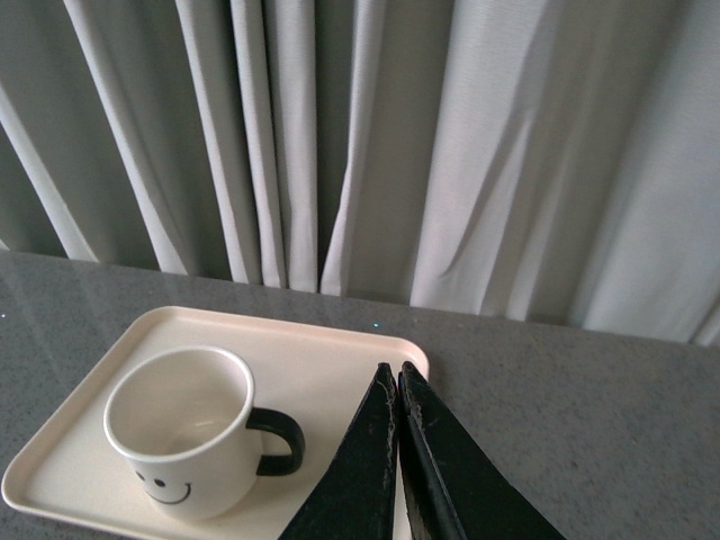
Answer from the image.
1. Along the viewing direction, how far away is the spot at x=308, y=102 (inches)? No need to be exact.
~15 inches
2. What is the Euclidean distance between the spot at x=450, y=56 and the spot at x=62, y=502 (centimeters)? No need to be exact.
~44 centimeters
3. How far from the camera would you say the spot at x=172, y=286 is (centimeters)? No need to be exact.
~54 centimeters
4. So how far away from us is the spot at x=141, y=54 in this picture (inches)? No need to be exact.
~16 inches
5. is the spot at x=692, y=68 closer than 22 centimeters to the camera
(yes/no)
No
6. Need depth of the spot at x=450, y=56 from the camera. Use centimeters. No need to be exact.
~35 centimeters
